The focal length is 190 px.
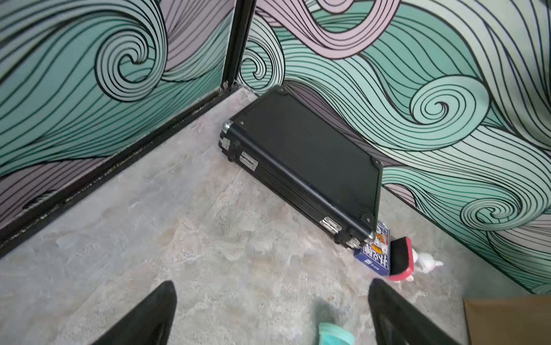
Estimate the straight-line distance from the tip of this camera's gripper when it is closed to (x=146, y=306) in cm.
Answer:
5.3

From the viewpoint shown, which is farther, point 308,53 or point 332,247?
point 308,53

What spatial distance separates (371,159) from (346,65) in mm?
195

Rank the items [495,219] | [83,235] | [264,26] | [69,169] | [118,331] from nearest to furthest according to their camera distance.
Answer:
[118,331], [83,235], [69,169], [264,26], [495,219]

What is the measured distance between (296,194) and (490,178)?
0.465 meters

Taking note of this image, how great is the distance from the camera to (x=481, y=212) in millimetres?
477

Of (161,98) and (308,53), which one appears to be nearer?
(161,98)

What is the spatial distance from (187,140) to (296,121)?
0.674 feet

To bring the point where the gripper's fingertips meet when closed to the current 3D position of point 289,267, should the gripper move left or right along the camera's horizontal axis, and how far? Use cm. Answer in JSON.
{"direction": "right", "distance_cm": 2.8}

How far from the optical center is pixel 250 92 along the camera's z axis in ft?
1.587

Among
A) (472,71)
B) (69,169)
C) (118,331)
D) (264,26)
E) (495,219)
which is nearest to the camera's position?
(118,331)

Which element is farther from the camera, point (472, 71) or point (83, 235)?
point (472, 71)

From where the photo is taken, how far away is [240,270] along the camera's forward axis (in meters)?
0.261

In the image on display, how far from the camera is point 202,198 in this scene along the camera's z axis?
0.962 ft

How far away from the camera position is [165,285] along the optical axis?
8.9 centimetres

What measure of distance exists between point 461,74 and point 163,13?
19.96 inches

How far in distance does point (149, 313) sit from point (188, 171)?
0.838 ft

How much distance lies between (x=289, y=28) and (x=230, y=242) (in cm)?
41.9

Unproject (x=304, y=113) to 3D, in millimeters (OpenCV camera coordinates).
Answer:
(70, -126, 412)

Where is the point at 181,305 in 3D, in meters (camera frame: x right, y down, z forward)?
(-0.102, 0.137, 0.218)

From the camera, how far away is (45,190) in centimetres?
24.8

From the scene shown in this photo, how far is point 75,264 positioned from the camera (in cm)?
20.4

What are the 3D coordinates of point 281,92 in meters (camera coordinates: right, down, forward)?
(0.022, -0.171, 0.419)

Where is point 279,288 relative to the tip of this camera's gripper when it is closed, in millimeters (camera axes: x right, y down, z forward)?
(11, 95, 172)

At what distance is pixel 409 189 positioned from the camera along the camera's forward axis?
0.511 metres

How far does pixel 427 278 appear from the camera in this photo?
38.2 cm

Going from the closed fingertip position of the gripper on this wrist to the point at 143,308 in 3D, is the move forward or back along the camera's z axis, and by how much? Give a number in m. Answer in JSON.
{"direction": "back", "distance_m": 0.021}
